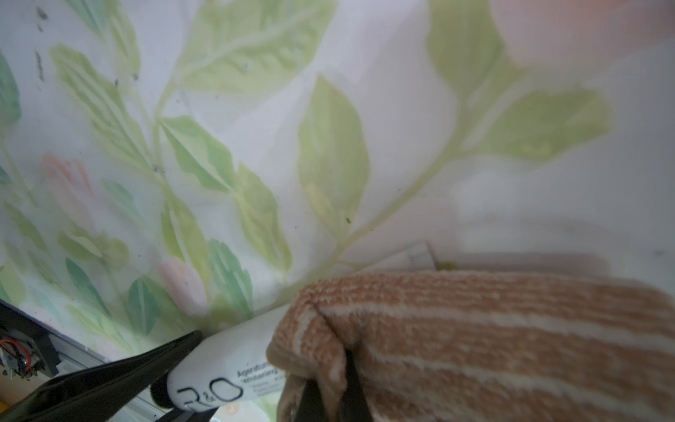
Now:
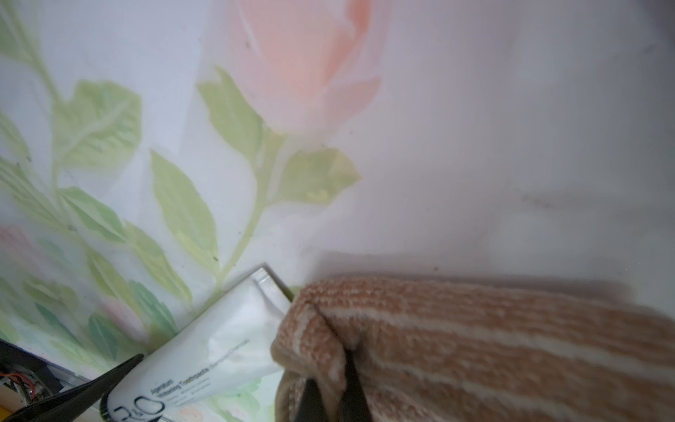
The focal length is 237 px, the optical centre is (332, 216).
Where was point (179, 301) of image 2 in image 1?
[269, 269]
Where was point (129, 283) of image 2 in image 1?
[209, 243]
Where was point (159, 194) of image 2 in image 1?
[305, 133]
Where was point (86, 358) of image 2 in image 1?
[109, 330]
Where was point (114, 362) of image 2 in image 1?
[146, 337]
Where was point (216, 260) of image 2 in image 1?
[349, 222]
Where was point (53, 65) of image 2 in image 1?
out of view
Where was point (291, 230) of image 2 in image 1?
[476, 190]
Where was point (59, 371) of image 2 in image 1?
[62, 343]
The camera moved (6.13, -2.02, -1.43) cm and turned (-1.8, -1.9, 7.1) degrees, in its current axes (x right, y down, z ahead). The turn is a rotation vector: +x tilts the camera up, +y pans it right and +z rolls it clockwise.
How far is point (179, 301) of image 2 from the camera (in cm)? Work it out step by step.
Match in image 1: (269, 269)
Lens distortion: small
Without the rotation = (269, 269) rotated by (1.8, 1.9, -7.1) degrees = (284, 268)
Disparity in x = 284 - 179 = 105 px
Pixels from centre = 284 - 332 = -48 px
Depth = (focal length * move right - pixels from centre * move ahead) / disparity = (237 * 6.13 - (-48) * (-1.43)) / 105 = (1452.81 - 68.64) / 105 = 1384.17 / 105 = 13.2 cm
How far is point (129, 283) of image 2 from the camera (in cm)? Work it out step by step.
Match in image 1: (209, 243)
Lens distortion: small
Without the rotation = (209, 243) rotated by (1.8, 1.9, -7.1) degrees = (223, 249)
Disparity in x = 223 - 129 = 94 px
Pixels from centre = 223 - 332 = -109 px
Depth = (focal length * move right - pixels from centre * move ahead) / disparity = (237 * 6.13 - (-109) * (-1.43)) / 94 = (1452.81 - 155.87) / 94 = 1296.94 / 94 = 13.8 cm
